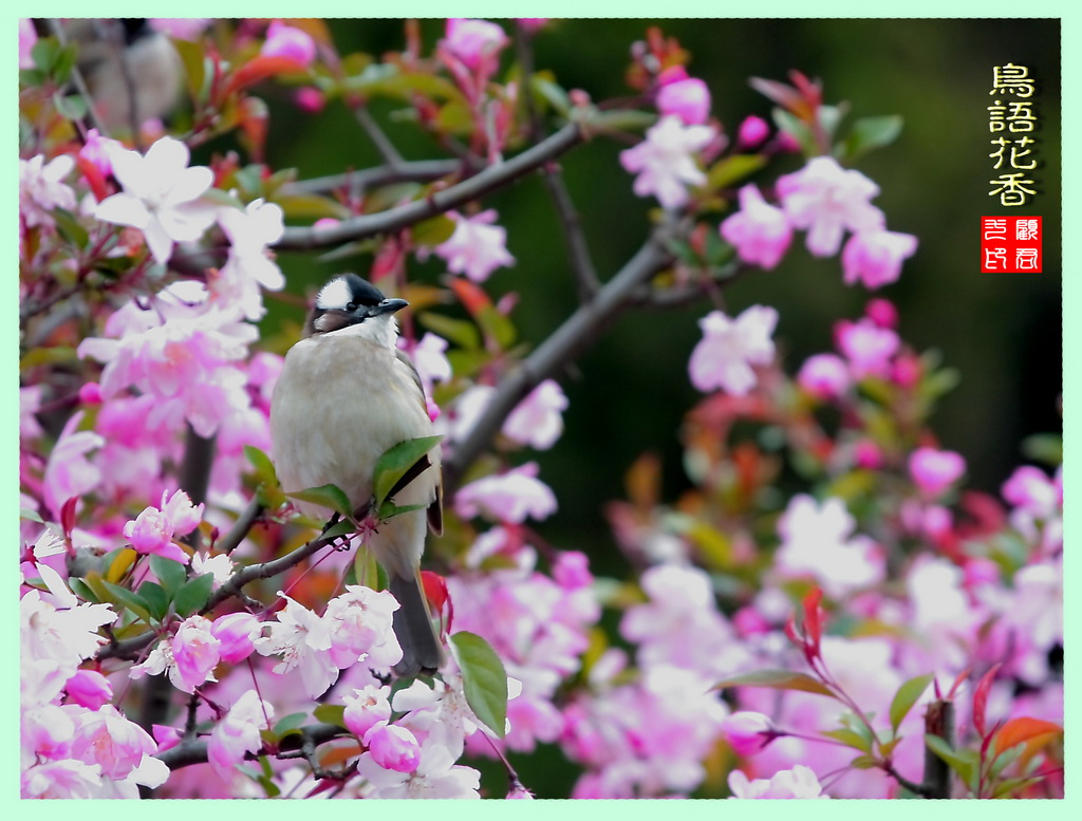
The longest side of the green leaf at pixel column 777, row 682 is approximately 4.8 cm.
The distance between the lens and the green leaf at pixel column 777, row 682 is 79.2 cm.
